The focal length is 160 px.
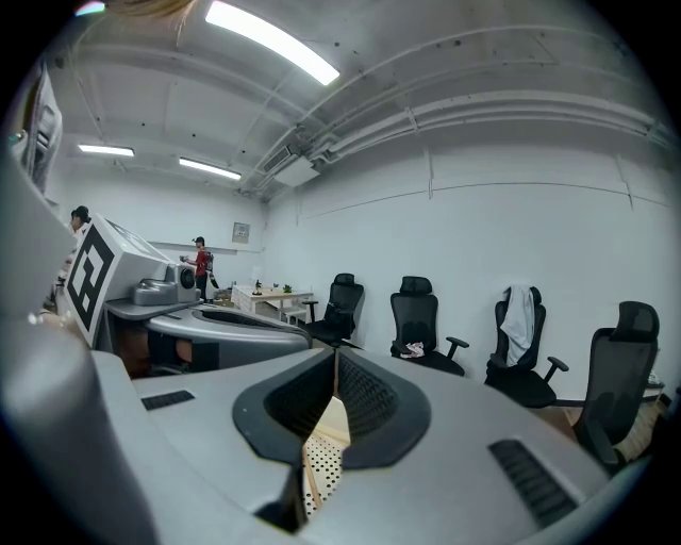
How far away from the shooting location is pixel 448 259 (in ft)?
4.83

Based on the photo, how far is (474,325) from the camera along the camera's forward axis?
1.24 meters

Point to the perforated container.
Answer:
(317,465)

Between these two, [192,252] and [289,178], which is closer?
[289,178]

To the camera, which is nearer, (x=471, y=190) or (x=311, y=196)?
(x=471, y=190)

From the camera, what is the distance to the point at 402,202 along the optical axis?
6.029 ft

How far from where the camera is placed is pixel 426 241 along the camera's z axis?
1.64m

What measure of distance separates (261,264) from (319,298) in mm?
2826

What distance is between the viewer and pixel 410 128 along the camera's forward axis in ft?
4.34

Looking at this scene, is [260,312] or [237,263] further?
[237,263]

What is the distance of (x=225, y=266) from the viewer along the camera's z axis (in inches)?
151.62

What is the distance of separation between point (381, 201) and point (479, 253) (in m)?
1.34

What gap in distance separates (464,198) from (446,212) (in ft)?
0.80

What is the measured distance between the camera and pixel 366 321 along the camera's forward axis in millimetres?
2106

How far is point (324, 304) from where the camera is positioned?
8.713 feet

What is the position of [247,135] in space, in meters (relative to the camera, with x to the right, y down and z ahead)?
(-1.673, -2.407, 2.132)

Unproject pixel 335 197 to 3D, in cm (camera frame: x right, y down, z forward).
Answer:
(-8.9, -124.8, 262.0)

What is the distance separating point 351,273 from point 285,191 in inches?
119.11
